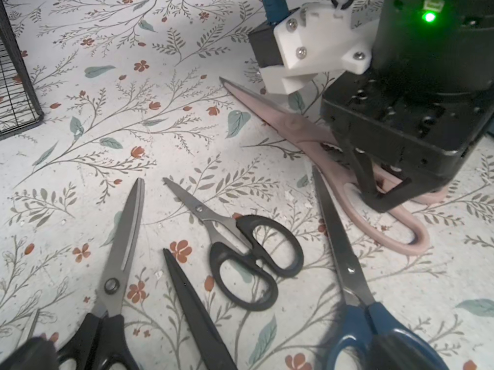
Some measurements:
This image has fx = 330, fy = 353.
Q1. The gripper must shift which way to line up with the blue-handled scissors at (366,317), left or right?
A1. right

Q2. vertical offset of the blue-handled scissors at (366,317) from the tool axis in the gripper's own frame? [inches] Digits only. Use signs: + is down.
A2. 2.8

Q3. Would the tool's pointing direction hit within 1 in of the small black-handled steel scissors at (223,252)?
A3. No.

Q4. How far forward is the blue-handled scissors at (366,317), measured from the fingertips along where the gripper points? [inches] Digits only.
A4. 2.7

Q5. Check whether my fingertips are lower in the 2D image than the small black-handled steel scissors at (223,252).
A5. Yes.

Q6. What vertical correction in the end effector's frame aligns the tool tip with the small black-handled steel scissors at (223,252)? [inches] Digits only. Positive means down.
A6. 2.4

